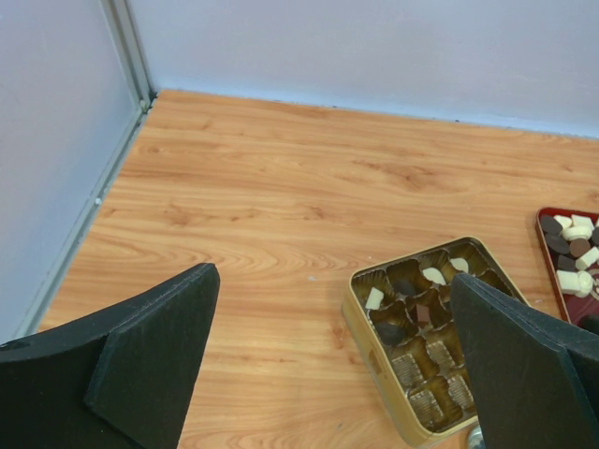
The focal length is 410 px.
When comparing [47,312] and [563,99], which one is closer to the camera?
[47,312]

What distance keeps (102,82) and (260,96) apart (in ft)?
0.809

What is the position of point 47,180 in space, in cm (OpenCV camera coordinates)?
(-30.6, -5.4, 51.8)

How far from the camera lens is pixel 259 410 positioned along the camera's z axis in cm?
40.4

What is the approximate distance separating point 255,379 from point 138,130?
438 millimetres

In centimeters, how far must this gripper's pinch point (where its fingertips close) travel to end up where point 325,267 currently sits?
36.3

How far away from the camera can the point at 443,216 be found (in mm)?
569

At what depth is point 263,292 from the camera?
0.486m

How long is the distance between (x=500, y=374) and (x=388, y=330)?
34.3 cm

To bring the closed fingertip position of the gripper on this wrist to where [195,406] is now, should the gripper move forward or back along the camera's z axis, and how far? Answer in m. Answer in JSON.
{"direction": "forward", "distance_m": 0.257}

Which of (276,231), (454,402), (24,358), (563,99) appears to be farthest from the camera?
(563,99)

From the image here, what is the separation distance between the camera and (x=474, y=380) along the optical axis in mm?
118

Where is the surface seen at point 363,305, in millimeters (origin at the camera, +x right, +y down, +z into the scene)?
(71, 89, 440)

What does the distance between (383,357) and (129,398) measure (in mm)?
331

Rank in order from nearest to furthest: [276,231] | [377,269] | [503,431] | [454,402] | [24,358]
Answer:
[24,358]
[503,431]
[454,402]
[377,269]
[276,231]

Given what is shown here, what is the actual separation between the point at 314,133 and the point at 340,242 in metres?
0.223

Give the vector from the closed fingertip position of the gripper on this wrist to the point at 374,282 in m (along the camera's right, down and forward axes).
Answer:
(0.074, 0.046, 0.306)

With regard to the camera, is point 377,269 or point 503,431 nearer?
point 503,431

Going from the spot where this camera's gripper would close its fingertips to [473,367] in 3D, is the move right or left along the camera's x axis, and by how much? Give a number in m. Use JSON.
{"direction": "right", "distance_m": 0.041}

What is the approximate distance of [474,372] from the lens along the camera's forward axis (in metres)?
0.118

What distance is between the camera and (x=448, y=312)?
17.13 inches

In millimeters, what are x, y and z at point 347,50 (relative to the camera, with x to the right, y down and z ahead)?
(79, -281, 647)

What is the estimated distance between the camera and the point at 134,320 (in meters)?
0.094

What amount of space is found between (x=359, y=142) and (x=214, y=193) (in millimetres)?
248

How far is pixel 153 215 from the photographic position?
552 millimetres

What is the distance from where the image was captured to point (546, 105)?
68.0cm

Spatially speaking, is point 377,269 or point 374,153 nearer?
point 377,269
